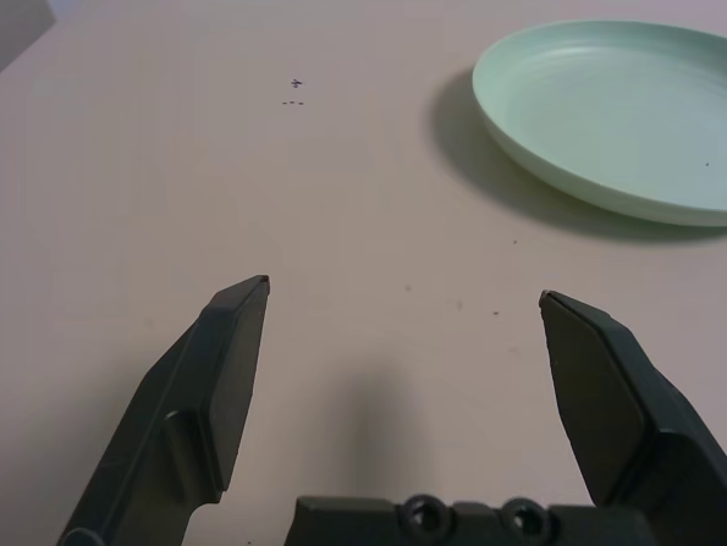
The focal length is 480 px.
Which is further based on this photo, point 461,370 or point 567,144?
point 567,144

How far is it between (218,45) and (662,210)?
32.3 centimetres

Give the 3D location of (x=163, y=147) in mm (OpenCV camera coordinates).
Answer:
(-118, -74, 282)

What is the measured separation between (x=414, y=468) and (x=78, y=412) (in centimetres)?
12.3

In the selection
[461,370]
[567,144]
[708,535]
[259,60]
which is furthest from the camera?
[259,60]

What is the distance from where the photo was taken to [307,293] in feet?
0.670

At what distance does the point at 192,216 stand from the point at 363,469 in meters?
0.152

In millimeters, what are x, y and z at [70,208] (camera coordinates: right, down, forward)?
(-154, -34, 251)

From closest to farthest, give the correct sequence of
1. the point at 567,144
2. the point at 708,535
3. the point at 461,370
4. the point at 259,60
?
the point at 708,535 → the point at 461,370 → the point at 567,144 → the point at 259,60

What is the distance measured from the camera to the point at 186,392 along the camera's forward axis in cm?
8.1

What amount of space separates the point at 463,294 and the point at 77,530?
0.161 m

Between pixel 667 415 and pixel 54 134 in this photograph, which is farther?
pixel 54 134

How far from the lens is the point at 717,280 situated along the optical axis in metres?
0.196

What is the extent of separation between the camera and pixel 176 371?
85 mm

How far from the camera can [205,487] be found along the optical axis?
0.286 ft

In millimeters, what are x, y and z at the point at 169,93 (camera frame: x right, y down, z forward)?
(-131, -121, 323)

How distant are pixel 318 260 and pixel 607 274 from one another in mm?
124

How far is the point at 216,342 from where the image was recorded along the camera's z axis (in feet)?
0.304

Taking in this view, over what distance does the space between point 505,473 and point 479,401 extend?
2.5cm

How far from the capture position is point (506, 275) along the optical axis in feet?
0.670

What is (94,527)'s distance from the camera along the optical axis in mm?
61

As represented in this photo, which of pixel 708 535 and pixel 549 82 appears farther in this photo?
pixel 549 82

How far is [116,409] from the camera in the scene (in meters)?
0.172
